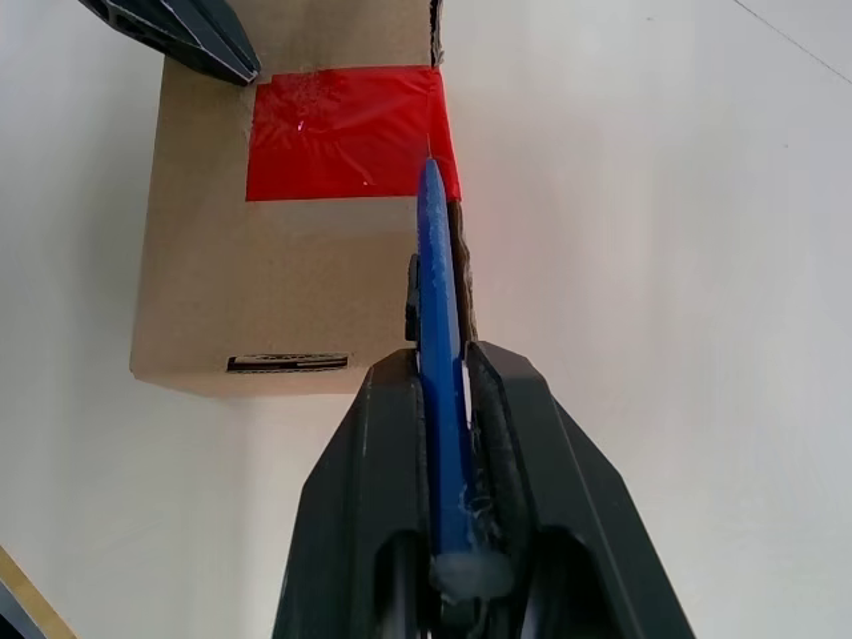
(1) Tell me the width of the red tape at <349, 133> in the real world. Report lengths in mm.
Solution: 59 mm.
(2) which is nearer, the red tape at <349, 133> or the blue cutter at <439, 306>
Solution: The blue cutter.
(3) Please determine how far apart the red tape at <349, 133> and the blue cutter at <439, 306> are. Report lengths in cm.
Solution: 8.8 cm.
